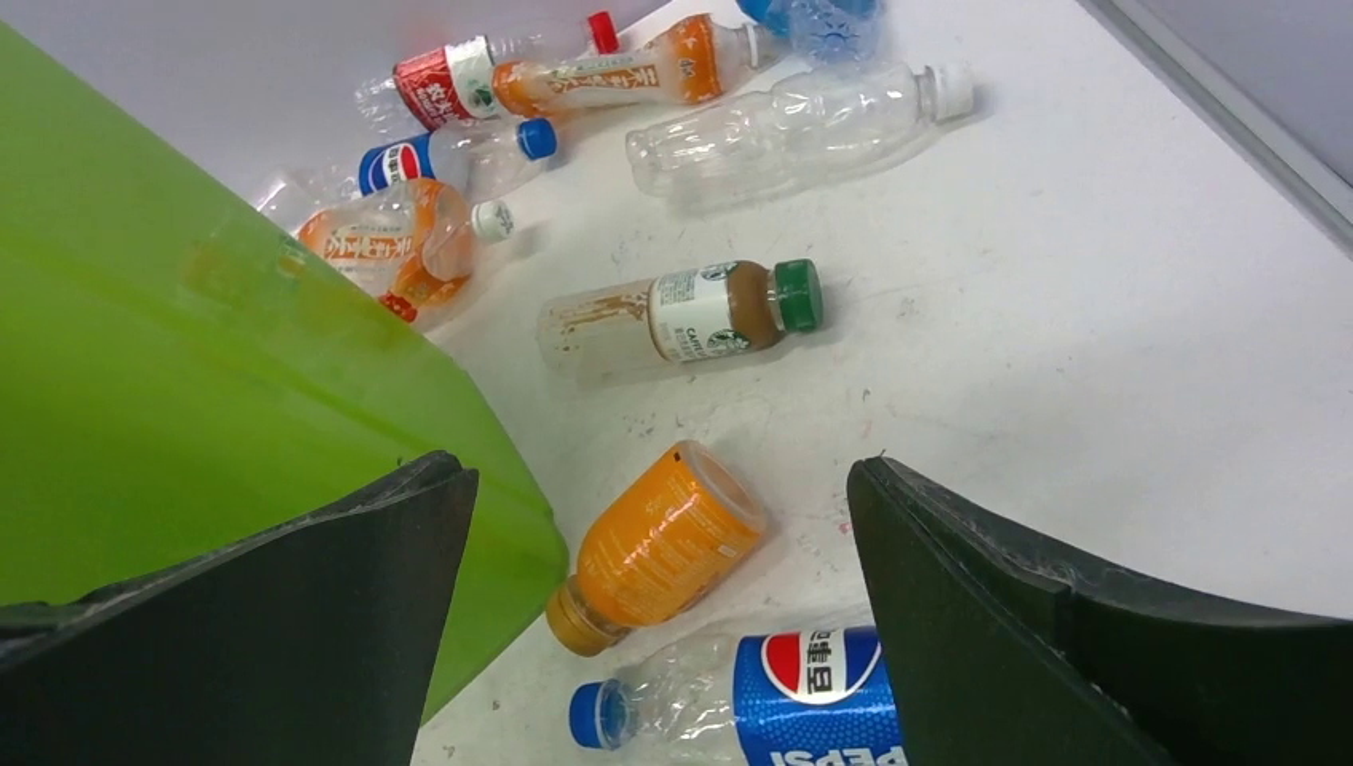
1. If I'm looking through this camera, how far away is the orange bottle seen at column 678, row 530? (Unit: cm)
32.4cm
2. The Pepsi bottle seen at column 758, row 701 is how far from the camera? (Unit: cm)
28.2cm
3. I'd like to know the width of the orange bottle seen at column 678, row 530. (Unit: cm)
6.2cm
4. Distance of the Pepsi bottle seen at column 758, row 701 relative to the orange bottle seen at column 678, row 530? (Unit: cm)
8.1cm
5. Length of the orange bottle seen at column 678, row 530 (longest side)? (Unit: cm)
12.2cm
